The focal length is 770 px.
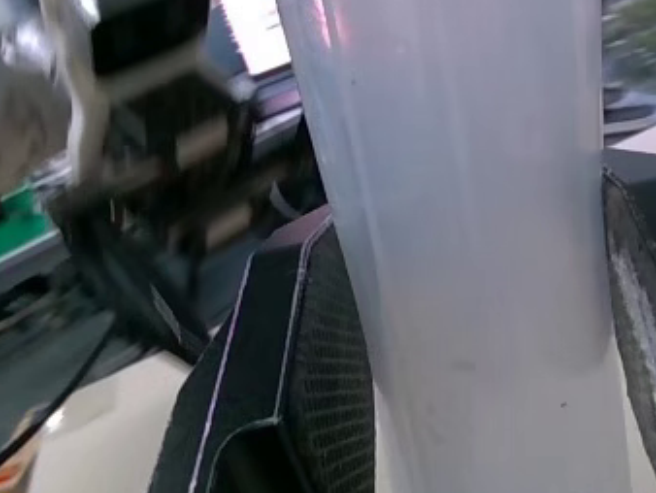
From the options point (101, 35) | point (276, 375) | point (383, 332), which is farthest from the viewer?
point (101, 35)

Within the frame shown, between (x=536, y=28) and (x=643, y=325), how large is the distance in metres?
0.03

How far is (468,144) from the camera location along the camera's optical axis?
0.08 m

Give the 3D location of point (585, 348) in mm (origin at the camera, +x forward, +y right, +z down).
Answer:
(91, 31, 12)

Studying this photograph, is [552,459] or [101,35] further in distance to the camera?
[101,35]

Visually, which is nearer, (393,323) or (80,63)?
(393,323)

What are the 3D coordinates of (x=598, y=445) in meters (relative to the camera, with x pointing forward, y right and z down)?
(0.100, 0.036, 0.026)

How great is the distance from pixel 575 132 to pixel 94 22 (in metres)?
0.16

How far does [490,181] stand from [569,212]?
1.1cm

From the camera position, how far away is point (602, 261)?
8.8 cm

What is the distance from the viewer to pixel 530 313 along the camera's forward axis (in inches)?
3.41

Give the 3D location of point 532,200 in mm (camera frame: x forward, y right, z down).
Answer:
(81, 22, -5)

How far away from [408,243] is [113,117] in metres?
0.17

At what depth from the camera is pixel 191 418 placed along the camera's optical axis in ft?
0.22

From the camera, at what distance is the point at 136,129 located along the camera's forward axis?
0.785 feet

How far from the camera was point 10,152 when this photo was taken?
0.29 meters

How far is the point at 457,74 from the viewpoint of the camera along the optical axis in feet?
0.24

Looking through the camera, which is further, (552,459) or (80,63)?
(80,63)

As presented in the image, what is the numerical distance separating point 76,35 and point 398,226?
164 mm

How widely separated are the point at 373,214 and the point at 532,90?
22 millimetres

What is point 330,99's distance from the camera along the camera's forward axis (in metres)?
0.08

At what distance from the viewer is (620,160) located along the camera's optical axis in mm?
87

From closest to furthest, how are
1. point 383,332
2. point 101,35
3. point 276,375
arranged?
point 276,375, point 383,332, point 101,35
